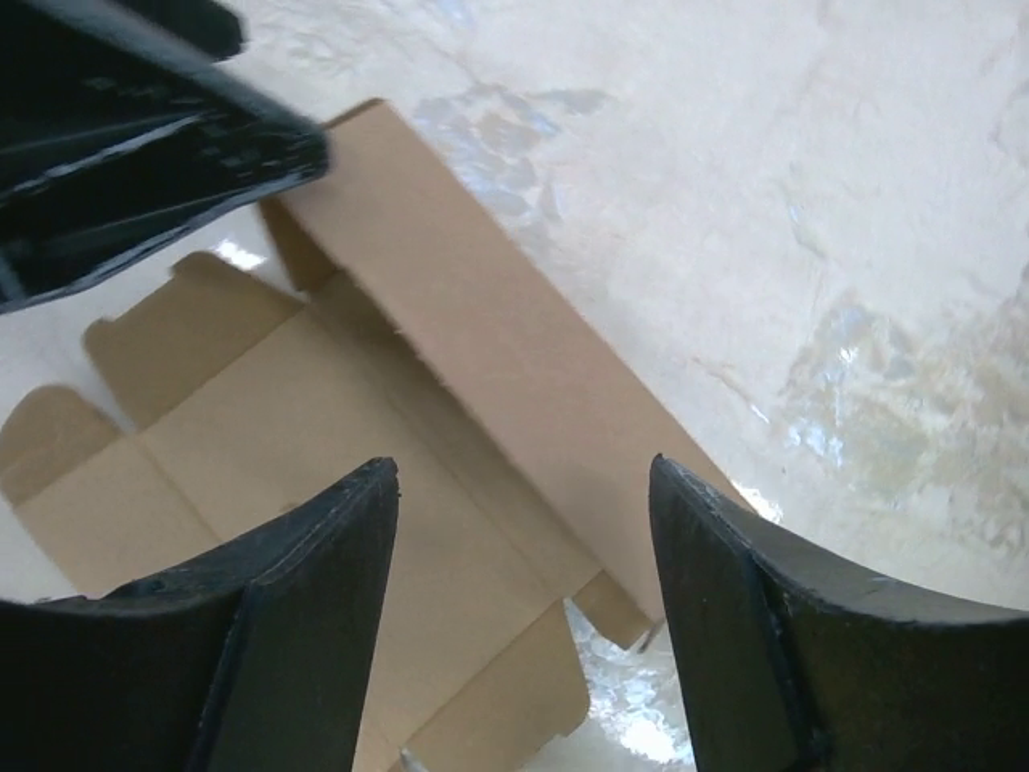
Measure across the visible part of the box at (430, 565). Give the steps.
Real size ≈ 23.9 cm
Edge pixels: (173, 279), (575, 726)
Size in the image = √((575 - 173)² + (726 - 279)²) = 601 px
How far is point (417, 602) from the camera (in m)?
0.266
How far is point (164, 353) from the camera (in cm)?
25.2
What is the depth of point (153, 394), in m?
0.259
